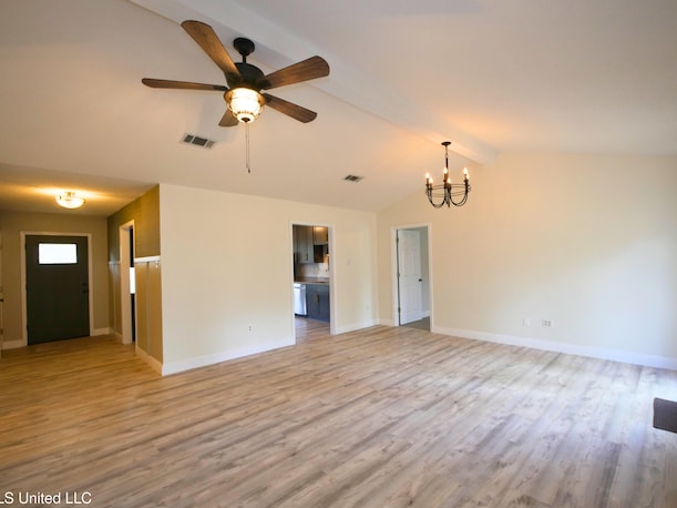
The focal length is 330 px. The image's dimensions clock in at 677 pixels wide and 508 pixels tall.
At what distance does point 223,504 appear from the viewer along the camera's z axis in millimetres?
1958

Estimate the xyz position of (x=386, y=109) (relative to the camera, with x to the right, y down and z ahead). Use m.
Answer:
(0.45, -1.37, 3.18)

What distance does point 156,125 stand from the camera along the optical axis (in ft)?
10.5

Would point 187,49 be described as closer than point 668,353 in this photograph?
Yes

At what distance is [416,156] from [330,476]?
4.27m

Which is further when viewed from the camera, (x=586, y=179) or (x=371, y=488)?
(x=586, y=179)

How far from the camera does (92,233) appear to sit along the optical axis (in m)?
6.89

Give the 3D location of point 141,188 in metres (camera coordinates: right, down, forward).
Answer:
(-2.69, -0.90, 4.54)

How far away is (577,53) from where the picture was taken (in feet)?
6.79

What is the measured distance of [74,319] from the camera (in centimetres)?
667

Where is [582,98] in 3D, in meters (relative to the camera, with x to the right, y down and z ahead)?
(1.97, -1.26, 2.72)

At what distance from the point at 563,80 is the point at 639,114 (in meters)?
1.08

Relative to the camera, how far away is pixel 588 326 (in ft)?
15.3

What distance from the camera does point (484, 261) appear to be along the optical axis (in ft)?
18.4

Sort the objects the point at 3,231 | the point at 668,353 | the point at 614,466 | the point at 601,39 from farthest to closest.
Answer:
the point at 3,231
the point at 668,353
the point at 614,466
the point at 601,39

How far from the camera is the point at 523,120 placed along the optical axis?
3.53 meters

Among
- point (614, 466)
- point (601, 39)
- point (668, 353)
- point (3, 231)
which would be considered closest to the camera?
point (601, 39)

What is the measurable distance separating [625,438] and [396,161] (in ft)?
13.1

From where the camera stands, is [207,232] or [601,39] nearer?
[601,39]

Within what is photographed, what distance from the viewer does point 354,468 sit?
227cm

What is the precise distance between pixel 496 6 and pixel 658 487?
2964mm

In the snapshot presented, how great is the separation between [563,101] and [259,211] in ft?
13.2

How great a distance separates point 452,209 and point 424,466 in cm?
457
